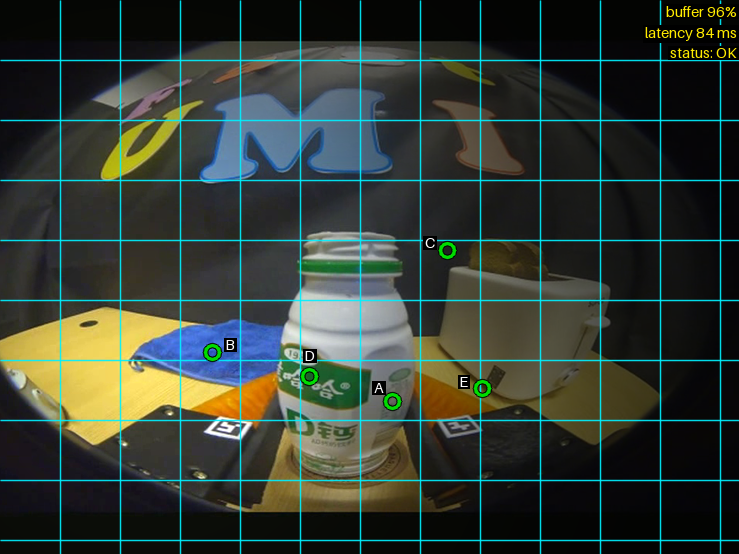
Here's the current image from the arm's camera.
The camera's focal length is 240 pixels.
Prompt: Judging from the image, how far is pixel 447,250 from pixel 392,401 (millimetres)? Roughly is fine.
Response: 353

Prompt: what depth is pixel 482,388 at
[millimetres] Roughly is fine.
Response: 239

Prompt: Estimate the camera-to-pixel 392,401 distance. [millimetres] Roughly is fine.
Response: 86

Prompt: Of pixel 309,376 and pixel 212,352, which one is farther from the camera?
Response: pixel 212,352

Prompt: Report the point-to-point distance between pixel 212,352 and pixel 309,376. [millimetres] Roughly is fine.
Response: 251

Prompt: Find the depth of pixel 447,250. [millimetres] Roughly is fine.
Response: 394

